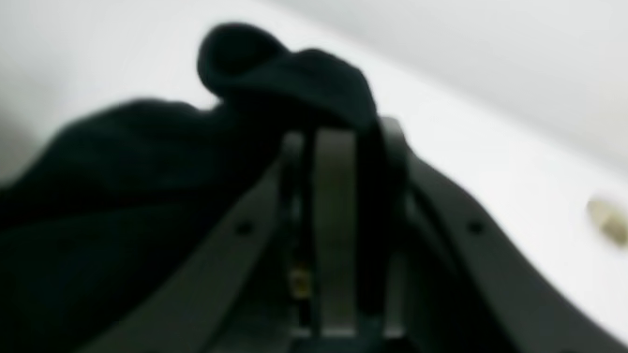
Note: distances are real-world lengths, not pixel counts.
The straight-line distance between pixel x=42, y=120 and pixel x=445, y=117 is 0.414 metres.
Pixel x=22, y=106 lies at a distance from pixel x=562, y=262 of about 0.527 metres.
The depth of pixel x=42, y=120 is 0.441 metres.
